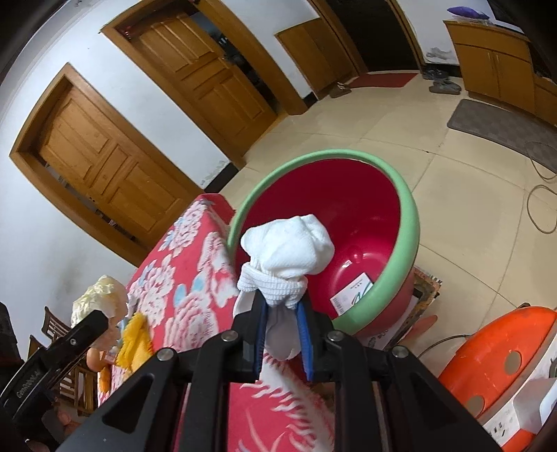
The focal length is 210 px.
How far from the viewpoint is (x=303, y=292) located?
10.7cm

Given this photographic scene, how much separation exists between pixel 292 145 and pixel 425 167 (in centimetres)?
107.9

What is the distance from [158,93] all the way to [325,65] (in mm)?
1708

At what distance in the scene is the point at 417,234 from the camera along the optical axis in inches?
5.79

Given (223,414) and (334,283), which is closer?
(223,414)

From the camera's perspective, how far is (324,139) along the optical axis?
138.4 cm

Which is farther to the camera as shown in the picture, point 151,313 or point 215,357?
point 151,313

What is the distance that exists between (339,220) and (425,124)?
1.130 meters

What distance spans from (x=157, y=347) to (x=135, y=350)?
4.2 centimetres

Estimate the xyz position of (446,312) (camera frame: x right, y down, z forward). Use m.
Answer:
(0.500, 0.211, 0.470)

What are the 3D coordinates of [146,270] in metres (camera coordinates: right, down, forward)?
(-0.298, 0.064, 0.411)

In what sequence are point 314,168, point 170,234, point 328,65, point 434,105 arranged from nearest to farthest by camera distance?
point 314,168
point 170,234
point 434,105
point 328,65

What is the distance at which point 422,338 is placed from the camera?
1.561ft

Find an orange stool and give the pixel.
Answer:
(494,355)

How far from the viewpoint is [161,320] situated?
0.267 meters

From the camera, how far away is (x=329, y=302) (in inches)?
16.24

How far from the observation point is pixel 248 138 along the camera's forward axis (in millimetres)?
2067

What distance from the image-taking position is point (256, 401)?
130 mm
